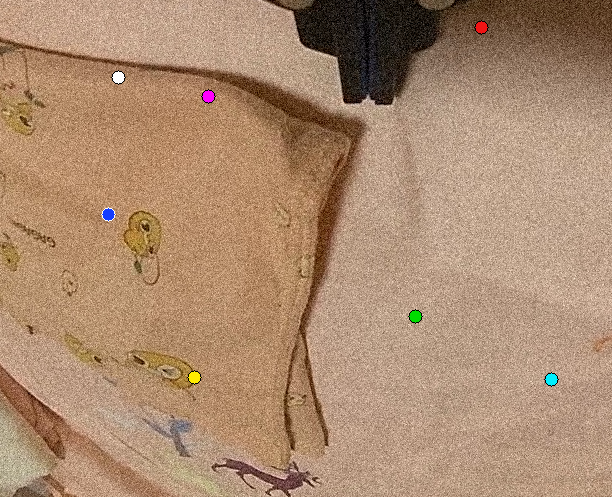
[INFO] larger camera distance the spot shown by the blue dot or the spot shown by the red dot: spot shown by the blue dot
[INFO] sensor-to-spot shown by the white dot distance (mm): 136
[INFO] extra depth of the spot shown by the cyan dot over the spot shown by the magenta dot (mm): 35
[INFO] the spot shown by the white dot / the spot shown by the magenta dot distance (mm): 37
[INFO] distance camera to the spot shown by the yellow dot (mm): 214
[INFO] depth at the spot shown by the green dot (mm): 164
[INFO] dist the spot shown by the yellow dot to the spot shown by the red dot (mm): 192
